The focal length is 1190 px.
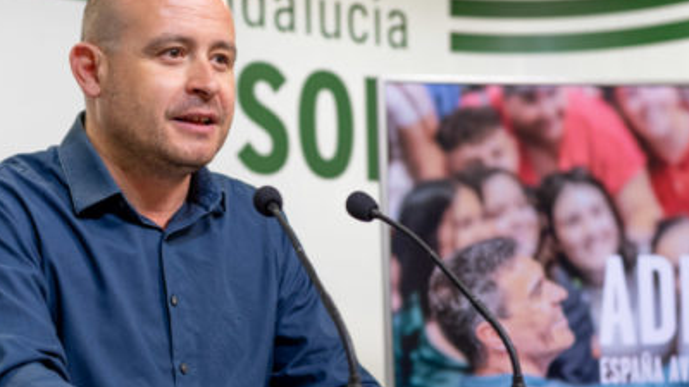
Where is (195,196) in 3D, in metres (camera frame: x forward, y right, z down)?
(2.04, -0.26, 0.01)

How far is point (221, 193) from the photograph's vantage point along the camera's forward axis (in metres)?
2.07

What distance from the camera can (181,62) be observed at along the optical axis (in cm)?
193

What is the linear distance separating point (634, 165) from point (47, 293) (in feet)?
5.89

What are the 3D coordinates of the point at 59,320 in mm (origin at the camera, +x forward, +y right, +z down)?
(1752, -423, 189)

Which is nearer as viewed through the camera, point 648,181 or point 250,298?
point 250,298

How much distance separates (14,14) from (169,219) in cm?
154

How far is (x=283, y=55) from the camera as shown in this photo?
146 inches

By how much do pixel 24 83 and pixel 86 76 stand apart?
1.32 meters

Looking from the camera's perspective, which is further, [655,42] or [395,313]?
[655,42]

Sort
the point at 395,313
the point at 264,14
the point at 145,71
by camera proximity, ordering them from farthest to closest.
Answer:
the point at 264,14 > the point at 395,313 > the point at 145,71

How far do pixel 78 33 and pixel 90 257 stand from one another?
1.69 meters

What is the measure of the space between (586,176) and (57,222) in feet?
5.28

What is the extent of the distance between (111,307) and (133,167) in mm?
273

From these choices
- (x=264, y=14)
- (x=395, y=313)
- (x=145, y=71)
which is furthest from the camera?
(x=264, y=14)

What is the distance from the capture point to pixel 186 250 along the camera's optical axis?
76.8 inches

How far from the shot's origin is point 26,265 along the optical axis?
1623mm

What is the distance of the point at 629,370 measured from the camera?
2.97 metres

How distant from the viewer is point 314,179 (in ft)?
12.2

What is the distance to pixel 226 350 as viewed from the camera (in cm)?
191

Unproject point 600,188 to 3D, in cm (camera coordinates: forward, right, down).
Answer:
(302, 64, -1)

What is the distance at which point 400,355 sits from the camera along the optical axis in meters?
2.92
